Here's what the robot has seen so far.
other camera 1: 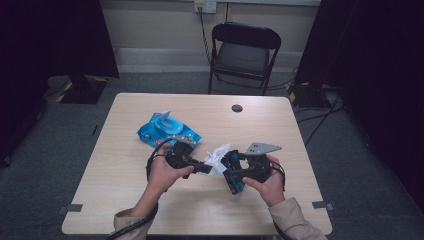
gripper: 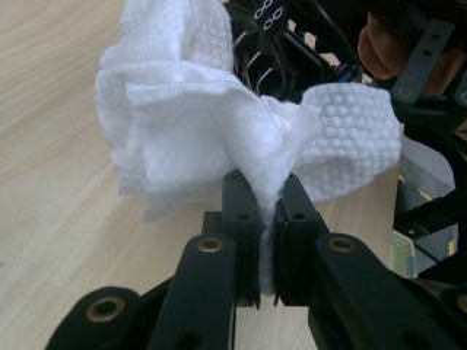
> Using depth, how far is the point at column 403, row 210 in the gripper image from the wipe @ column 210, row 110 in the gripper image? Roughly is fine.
57 in
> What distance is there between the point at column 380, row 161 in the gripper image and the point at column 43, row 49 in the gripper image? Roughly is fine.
10 in
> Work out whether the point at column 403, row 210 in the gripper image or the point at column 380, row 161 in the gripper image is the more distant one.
The point at column 403, row 210 in the gripper image
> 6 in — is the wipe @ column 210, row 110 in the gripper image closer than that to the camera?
Yes
